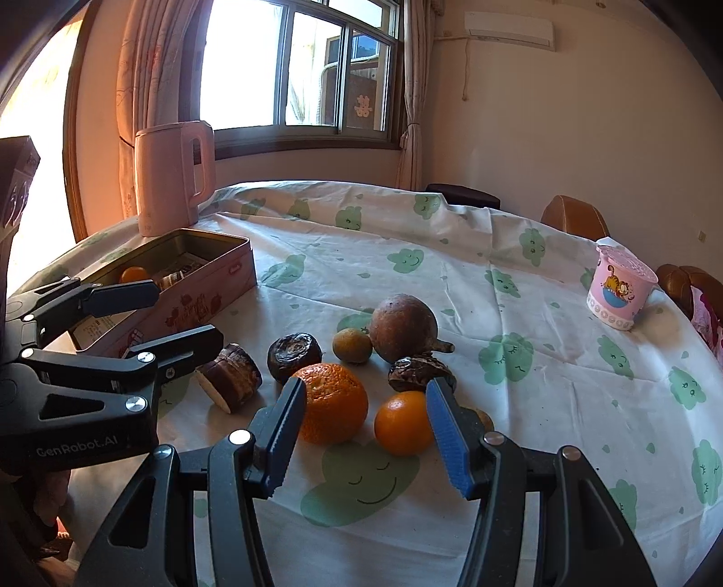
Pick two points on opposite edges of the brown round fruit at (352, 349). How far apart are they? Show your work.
Real size ≈ 2.3 cm
Edges: (352, 328), (352, 363)
Apparent size = 363 - 328 = 35 px
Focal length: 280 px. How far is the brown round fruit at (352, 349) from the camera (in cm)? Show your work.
Distance = focal length × real size / apparent size = 280 × 2.3 / 35 = 18.4 cm
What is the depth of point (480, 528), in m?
0.044
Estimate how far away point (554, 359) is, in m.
0.199
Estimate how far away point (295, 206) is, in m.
0.433
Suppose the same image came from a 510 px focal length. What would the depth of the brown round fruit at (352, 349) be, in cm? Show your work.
Distance = focal length × real size / apparent size = 510 × 2.3 / 35 = 33.5 cm
